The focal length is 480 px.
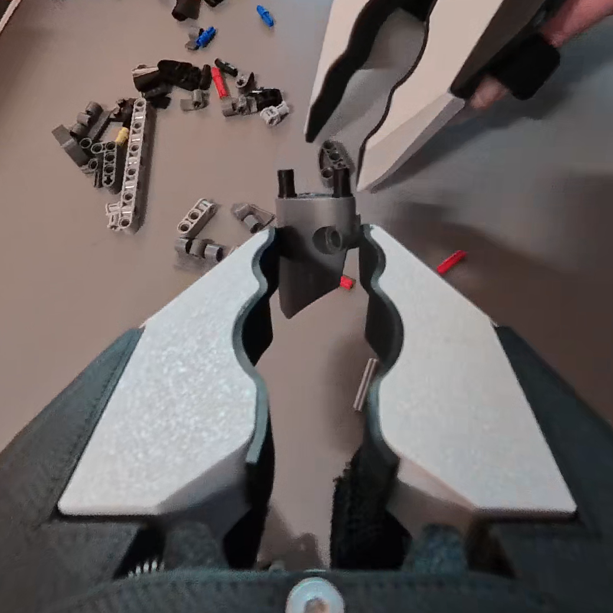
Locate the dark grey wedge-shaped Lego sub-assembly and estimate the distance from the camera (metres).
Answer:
(314,249), 0.137 metres

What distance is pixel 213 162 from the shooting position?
0.866 feet

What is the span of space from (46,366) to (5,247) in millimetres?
77

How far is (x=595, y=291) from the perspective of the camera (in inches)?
8.29

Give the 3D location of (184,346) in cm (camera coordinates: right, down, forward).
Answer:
(-2.3, 0.7, 9.1)

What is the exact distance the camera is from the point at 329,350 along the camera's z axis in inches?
8.63

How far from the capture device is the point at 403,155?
209 mm

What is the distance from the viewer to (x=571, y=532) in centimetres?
6.1

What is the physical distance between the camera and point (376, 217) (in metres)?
0.24

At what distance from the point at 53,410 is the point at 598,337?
0.21 m

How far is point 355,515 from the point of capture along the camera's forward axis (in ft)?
0.63

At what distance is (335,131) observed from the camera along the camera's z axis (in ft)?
0.85

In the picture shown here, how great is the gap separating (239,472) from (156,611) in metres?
0.02

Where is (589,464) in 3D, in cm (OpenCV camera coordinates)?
(4.1, 2.2, 6.9)

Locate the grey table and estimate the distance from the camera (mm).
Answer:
(29, 298), 250 mm

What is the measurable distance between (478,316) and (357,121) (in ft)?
0.64
